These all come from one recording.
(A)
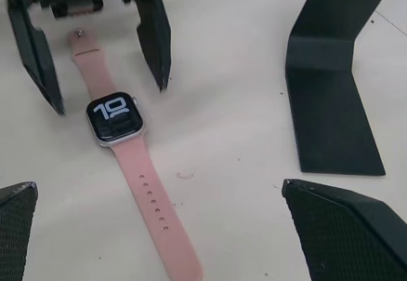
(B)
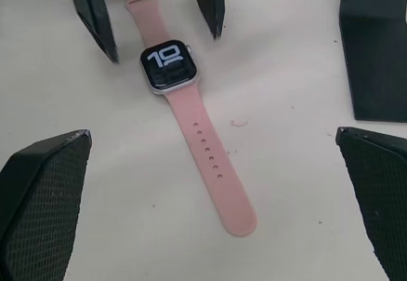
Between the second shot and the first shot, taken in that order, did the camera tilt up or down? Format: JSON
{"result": "up"}

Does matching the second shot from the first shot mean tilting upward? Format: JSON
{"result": "no"}

